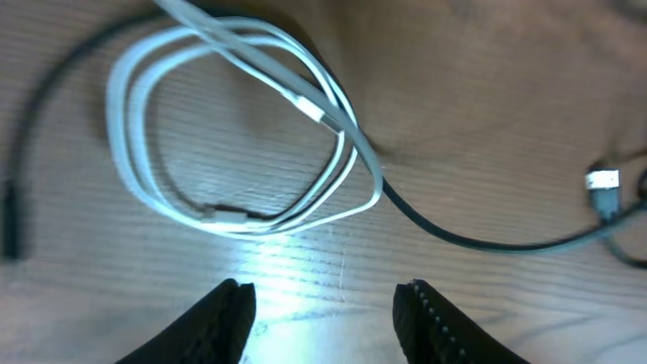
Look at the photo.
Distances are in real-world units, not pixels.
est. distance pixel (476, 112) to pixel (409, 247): 8.9 cm
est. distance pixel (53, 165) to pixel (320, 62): 13.6 cm
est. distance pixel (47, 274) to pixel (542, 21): 29.4 cm
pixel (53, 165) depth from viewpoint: 15.3 cm
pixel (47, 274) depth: 17.0 cm
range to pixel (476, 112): 18.4 cm
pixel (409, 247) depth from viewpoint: 20.7 cm
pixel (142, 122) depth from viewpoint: 15.4 cm
